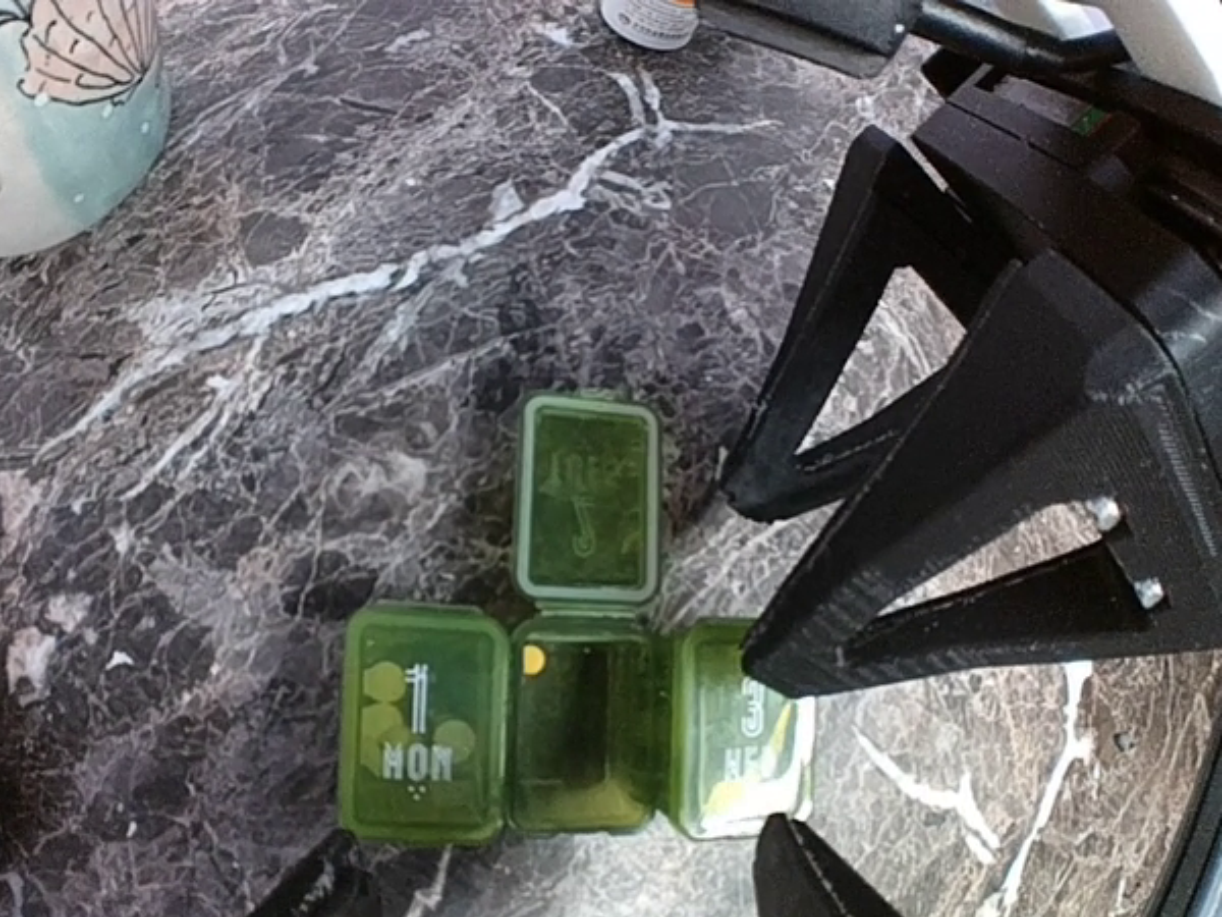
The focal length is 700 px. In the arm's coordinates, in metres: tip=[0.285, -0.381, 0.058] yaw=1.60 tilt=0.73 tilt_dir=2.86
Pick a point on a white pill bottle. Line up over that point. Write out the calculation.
White pill bottle: pixel (662, 25)
Where the gripper would land: (531, 829)
Gap right in the picture ≈ 0.043 m
Gap up in the picture ≈ 0.218 m
Picture right, in the arm's axes = (cos(yaw), sin(yaw)) = (cos(1.60), sin(1.60)) = (-0.029, 1.000)
Picture up, in the arm's axes = (-sin(yaw), cos(yaw)) = (-1.000, -0.029)
Move = gap right × picture right + gap up × picture up = 0.043 × (-0.029, 1.000) + 0.218 × (-1.000, -0.029) = (-0.219, 0.037) m
Goal = tip + move = (0.285, -0.381) + (-0.219, 0.037) = (0.066, -0.344) m
Distance to move = √((-0.219)² + 0.037²) = 0.222 m
Lined up to begin with (within 0.02 m)? 0.222 ≥ 0.02, so no
